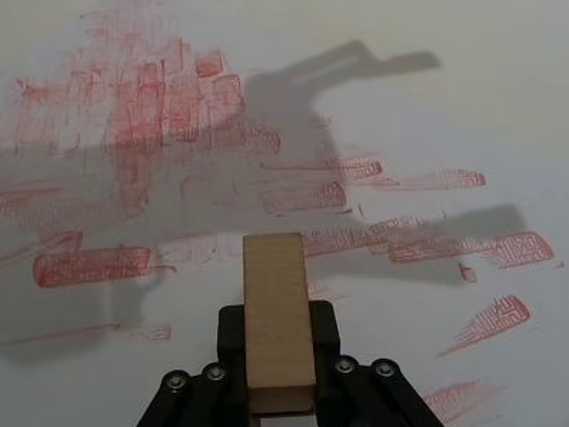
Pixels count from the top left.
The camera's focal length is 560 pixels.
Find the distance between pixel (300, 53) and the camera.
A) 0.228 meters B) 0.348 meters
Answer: A)
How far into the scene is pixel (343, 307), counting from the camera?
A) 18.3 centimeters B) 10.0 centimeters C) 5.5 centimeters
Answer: A)
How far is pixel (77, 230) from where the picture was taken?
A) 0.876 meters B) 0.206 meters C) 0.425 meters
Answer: B)
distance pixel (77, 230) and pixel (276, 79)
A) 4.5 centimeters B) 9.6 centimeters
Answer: B)
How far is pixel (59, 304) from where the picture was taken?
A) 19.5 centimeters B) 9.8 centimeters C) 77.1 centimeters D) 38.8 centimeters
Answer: A)
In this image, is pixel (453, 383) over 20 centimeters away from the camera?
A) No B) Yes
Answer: A)
